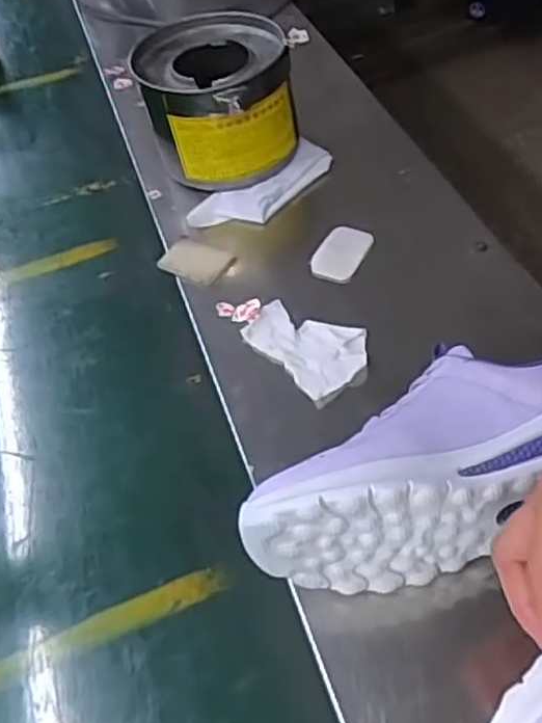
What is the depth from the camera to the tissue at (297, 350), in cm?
54.5
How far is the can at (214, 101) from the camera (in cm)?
68.4
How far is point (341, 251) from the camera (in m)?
0.614
